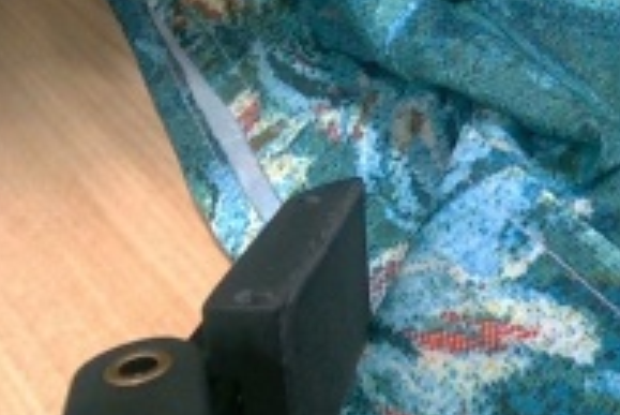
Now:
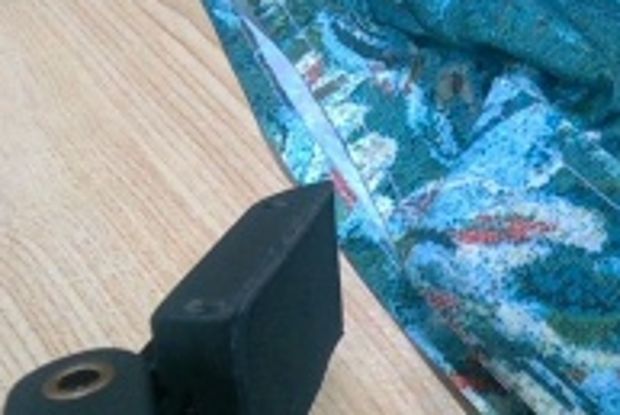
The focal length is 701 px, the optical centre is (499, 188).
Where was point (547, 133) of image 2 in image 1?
[525, 207]
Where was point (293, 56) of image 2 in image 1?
[226, 95]
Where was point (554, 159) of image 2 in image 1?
[533, 242]
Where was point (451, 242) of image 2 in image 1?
[411, 347]
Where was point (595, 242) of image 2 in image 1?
[586, 352]
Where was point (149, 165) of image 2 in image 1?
[64, 238]
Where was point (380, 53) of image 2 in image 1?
[325, 88]
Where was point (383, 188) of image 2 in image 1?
hidden
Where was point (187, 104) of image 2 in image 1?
[108, 159]
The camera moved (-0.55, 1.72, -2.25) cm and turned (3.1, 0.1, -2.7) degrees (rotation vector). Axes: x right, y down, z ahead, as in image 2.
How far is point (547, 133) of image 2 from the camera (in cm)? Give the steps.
Match in image 1: (525, 207)
Lens distortion: small
Corrected for the turn = (525, 207) rotated by (-3.1, -0.1, 2.7) degrees = (522, 246)
Disparity in y = 246 - 133 = 113 px
Pixels from centre = 246 - 188 = 58 px
Depth = (focal length * move down - pixels from centre * move ahead) / disparity = (701 * 1.72 - 58 * (-2.25)) / 113 = (1205.72 - (-130.5)) / 113 = 1336.22 / 113 = 11.8 cm
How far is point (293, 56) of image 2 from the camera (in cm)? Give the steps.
Match in image 1: (226, 95)
Lens distortion: small
Corrected for the turn = (226, 95) rotated by (-3.1, -0.1, 2.7) degrees = (230, 121)
Disparity in y = 121 - 56 = 65 px
Pixels from centre = 121 - 188 = -67 px
Depth = (focal length * move down - pixels from centre * move ahead) / disparity = (701 * 1.72 - (-67) * (-2.25)) / 65 = (1205.72 - 150.75) / 65 = 1054.97 / 65 = 16.2 cm
